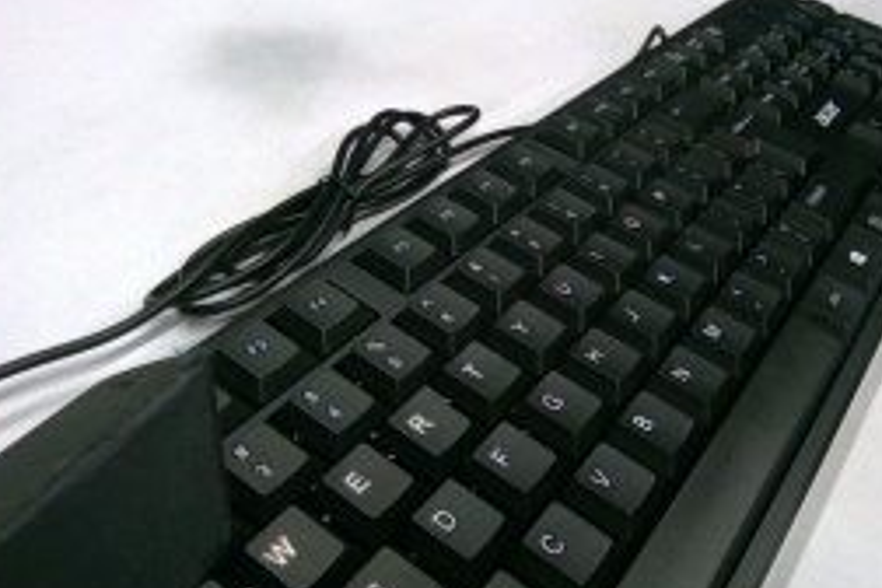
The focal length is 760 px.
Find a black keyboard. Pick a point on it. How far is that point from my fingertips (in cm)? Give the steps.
Where the fingertips would meet: at (589, 379), depth: about 11.4 cm
Black keyboard: at (537, 390), depth: about 17.3 cm
Ahead = object depth - fingertip depth = 17.3 - 11.4 = 5.9 cm
Right of the fingertips: about -0.7 cm
Down from the fingertips: about 0.6 cm
Total distance = sqrt(ahead^2 + right^2 + down^2) = sqrt(5.9^2 + (-0.7)^2 + 0.6^2) = 6.0 cm
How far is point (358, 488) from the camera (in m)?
0.149
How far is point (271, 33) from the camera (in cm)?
32.4
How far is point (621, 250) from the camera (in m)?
0.212
